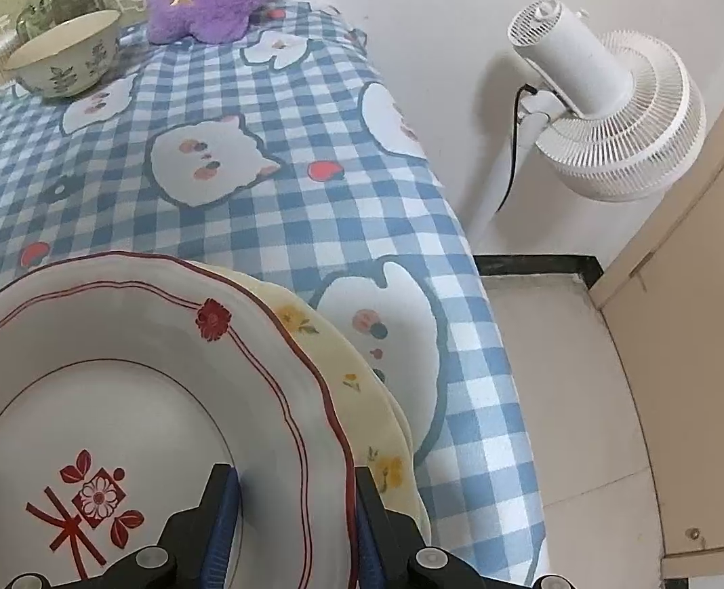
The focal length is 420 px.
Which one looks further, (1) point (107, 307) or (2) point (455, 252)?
(2) point (455, 252)

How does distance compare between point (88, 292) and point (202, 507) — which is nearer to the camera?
point (202, 507)

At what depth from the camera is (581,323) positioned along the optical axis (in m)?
1.145

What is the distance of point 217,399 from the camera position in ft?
0.387

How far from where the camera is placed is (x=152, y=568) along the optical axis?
0.057 meters

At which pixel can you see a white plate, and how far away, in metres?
[130,396], 0.122 metres

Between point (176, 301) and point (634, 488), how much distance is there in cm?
124.0

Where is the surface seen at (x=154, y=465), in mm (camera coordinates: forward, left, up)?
(112, 65, -53)

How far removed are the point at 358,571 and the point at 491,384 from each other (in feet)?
0.424

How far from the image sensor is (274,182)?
0.815ft

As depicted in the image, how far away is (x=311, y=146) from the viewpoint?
273 millimetres

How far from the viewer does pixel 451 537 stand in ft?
0.495

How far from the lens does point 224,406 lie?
116 millimetres

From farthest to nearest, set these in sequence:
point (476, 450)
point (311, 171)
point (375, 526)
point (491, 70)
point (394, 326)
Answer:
point (491, 70) → point (311, 171) → point (394, 326) → point (476, 450) → point (375, 526)

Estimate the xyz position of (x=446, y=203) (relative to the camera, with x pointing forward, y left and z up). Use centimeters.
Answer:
(25.8, -5.4, 5.8)

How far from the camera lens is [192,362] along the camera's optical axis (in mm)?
122

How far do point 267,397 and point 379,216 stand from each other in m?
0.154

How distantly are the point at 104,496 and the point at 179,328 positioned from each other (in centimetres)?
6.2

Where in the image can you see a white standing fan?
[611, 118]
